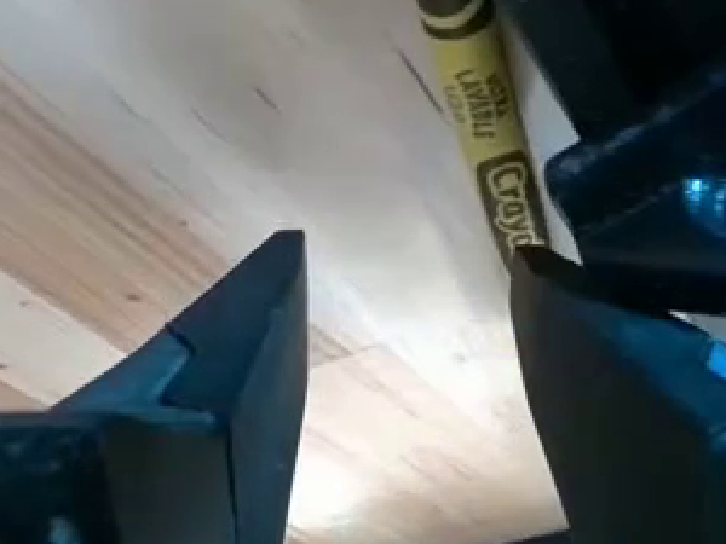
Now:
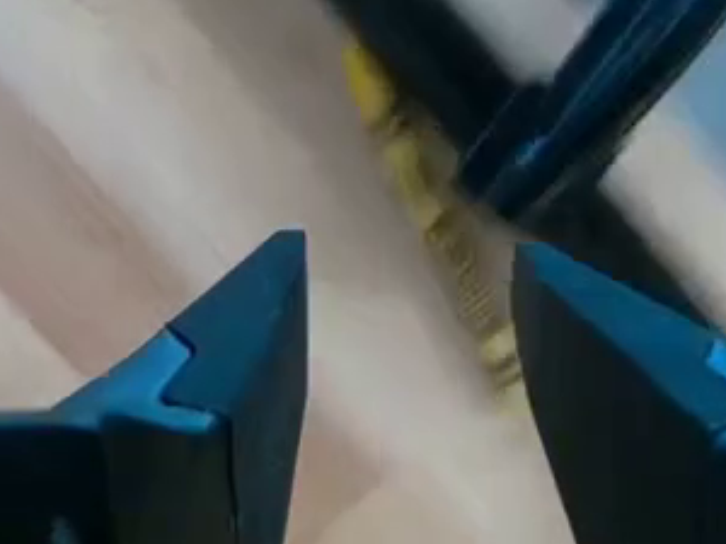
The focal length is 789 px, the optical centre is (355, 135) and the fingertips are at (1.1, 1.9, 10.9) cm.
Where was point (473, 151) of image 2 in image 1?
[582, 165]
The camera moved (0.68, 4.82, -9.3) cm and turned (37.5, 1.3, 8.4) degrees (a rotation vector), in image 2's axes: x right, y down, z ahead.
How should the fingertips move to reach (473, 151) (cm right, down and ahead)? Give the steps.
Same point in image 1: (582, 165)
Lens distortion: small
Without the rotation = (582, 165) rotated by (-37.5, -1.3, -8.4) degrees = (670, 735)
Parallax in y = 735 - 151 = 584 px
Pixels from centre = 735 - 135 = 600 px
Depth = (focal length * move down - pixels from centre * move ahead) / parallax = (789 * 4.82 - 600 * (-9.3)) / 584 = (3802.98 - (-5580)) / 584 = 9382.98 / 584 = 16.1 cm
Right of the camera = (x - centre x) * depth / focal length = (473 - 355) * 16.1 / 789 = 2.4 cm
Down from the camera = (y - centre y) * depth / focal length = (151 - 135) * 16.1 / 789 = 0.3 cm
Offset = (right, down, depth) - fingertips = (2.4, 0.3, 16.1) - (1.1, 1.9, 10.9) = (1.3, -1.6, 5.2) cm
Between the fingers? no
